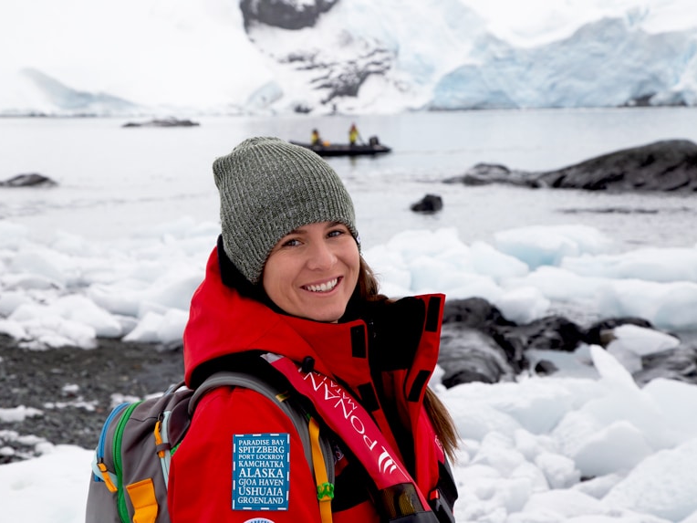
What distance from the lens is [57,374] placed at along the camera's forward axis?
491cm

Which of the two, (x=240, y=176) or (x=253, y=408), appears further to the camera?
(x=240, y=176)

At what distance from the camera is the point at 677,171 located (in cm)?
1829

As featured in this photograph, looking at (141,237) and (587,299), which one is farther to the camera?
(141,237)

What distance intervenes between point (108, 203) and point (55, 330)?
41.3 ft

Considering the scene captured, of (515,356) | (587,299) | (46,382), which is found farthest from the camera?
(587,299)

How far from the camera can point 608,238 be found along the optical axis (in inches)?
481

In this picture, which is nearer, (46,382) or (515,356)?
(46,382)

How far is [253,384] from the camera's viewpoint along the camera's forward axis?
1.18 metres

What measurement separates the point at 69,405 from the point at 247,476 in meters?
3.71

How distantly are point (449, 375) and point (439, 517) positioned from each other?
149 inches

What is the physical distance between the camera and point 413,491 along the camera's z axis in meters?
1.24

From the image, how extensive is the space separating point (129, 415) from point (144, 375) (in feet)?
13.0

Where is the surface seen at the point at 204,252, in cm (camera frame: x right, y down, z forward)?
(-189, -12, 921)

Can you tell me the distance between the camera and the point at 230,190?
1.44 meters

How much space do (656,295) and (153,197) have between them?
47.6ft

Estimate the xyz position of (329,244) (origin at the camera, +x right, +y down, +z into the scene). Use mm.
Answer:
(-39, -36, 1446)

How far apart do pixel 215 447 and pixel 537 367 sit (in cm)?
509

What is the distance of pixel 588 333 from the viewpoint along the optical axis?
21.6 ft

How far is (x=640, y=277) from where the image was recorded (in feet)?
27.2

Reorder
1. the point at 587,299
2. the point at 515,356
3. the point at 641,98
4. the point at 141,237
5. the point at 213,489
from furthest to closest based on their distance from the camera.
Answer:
the point at 641,98 > the point at 141,237 > the point at 587,299 > the point at 515,356 > the point at 213,489

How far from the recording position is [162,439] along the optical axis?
1.25m

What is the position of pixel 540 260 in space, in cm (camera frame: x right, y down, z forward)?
(259, -1, 943)
